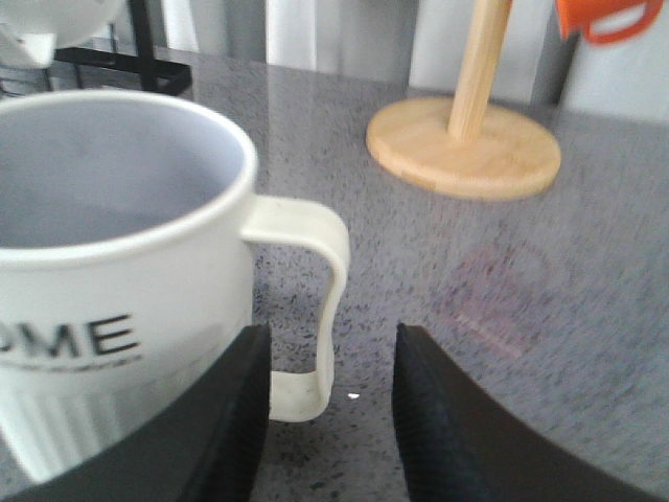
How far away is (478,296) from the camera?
24.4 cm

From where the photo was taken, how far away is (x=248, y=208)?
13.0 centimetres

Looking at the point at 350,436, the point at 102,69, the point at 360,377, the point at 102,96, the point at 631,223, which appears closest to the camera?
the point at 102,96

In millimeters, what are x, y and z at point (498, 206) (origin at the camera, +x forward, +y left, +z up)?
(310, -100, 19)

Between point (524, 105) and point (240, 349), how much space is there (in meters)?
0.42

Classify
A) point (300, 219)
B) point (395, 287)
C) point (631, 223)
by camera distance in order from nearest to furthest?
point (300, 219)
point (395, 287)
point (631, 223)

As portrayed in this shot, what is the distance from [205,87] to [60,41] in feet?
0.43

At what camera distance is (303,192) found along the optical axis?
0.31 m

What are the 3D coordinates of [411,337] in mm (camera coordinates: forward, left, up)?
(105, -16, -20)

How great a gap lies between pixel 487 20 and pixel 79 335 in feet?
0.96

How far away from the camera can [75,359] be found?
0.11 m

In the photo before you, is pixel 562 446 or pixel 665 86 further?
pixel 665 86

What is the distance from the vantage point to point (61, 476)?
0.200 feet

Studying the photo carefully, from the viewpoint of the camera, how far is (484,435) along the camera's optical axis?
0.07 m

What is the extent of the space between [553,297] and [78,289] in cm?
21.4

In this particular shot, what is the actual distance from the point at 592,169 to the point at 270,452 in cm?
30.0

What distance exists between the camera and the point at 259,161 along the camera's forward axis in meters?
0.33

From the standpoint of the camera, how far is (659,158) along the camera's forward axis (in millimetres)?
382

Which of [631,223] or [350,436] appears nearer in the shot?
[350,436]

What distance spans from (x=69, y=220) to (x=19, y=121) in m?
0.03

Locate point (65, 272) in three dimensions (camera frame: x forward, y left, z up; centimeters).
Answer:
(10.0, 5.1, -0.7)

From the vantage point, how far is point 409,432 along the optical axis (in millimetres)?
99

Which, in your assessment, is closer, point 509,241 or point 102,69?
point 509,241
